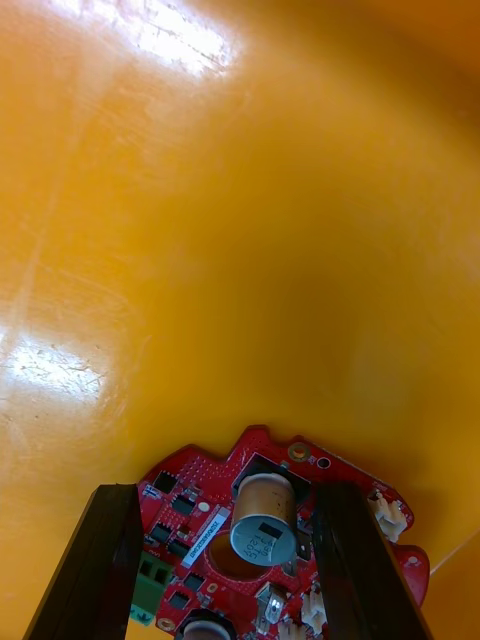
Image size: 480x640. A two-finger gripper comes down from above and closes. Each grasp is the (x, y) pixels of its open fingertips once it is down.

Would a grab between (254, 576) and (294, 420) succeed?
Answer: Yes

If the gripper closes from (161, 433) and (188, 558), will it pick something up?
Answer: No

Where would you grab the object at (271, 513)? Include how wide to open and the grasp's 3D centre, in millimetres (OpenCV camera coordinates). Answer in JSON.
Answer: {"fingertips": [[193, 493], [335, 512]], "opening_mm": 38, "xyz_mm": [9, 51, 103]}

